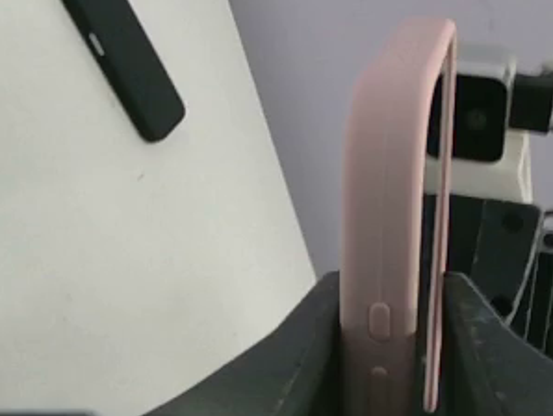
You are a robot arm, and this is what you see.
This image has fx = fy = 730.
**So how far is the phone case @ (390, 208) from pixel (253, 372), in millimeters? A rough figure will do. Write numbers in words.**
thirty-two millimetres

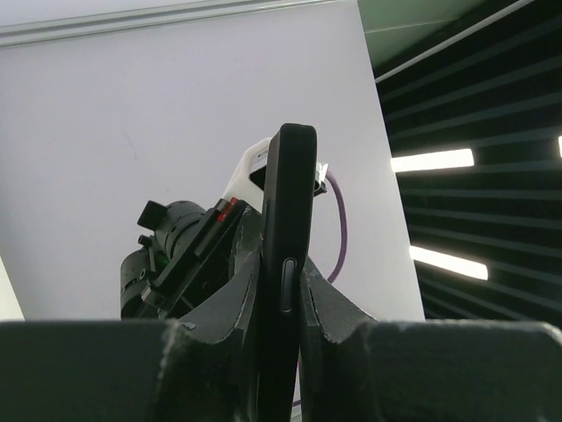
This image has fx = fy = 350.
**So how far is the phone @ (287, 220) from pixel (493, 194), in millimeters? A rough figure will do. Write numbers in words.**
two thousand five hundred seven millimetres

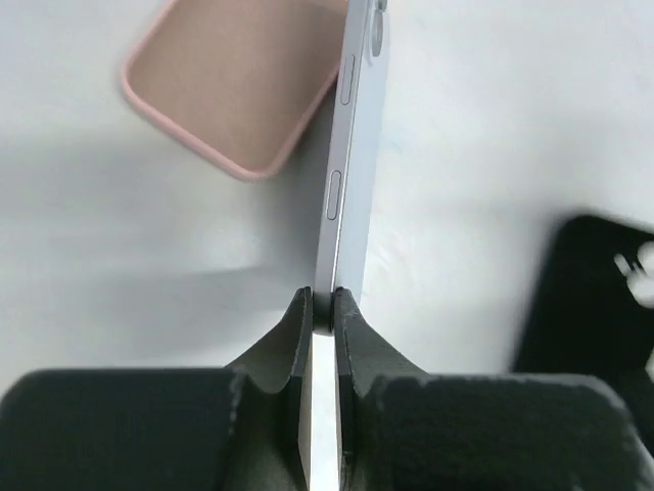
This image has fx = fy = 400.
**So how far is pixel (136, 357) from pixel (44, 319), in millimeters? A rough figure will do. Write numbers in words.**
thirty-eight millimetres

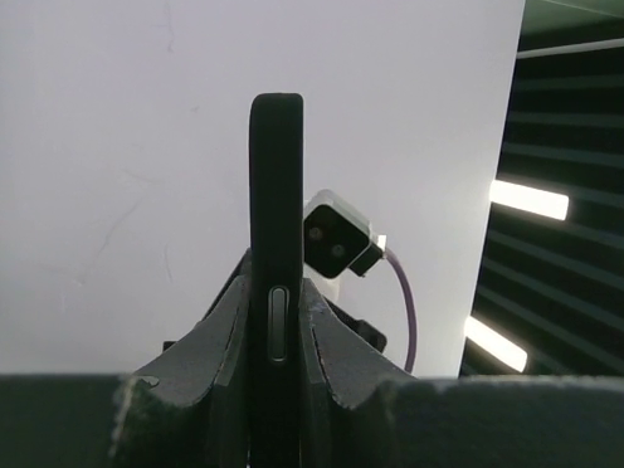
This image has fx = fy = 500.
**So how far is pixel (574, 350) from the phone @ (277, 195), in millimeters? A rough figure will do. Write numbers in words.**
two thousand five hundred seventy-three millimetres

